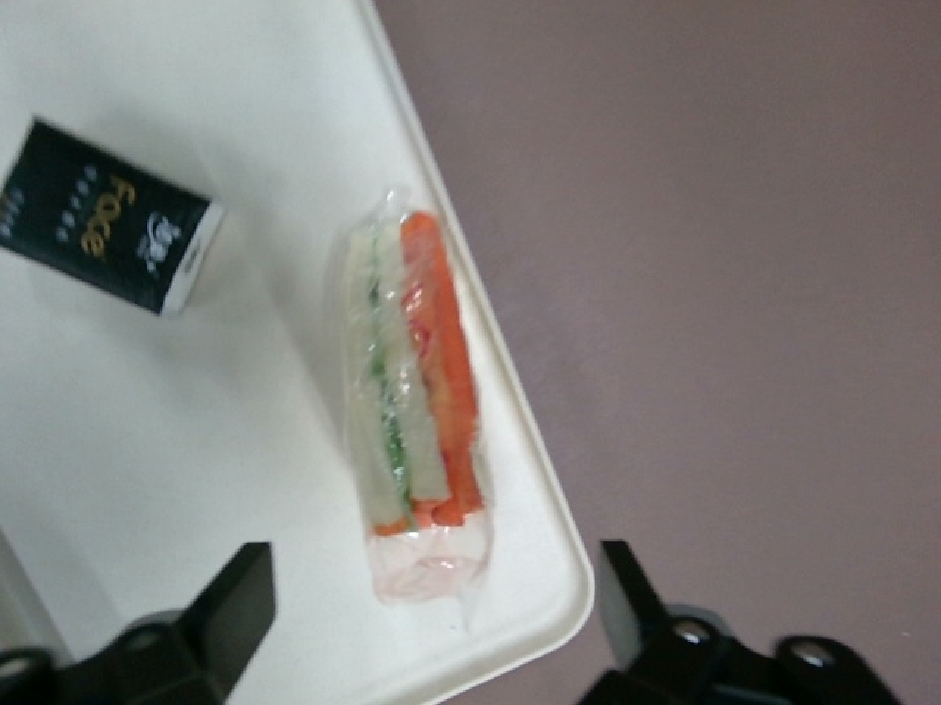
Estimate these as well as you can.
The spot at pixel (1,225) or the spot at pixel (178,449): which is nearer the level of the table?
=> The spot at pixel (178,449)
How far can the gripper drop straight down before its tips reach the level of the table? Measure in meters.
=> Roughly 0.130 metres
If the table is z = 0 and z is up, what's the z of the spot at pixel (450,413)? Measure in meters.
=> Roughly 0.077 metres
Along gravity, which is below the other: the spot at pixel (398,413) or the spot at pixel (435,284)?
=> The spot at pixel (435,284)
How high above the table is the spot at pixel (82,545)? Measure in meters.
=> Roughly 0.000 metres
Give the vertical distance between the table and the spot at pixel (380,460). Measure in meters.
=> Roughly 0.077 metres
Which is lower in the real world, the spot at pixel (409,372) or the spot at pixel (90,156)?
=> The spot at pixel (90,156)
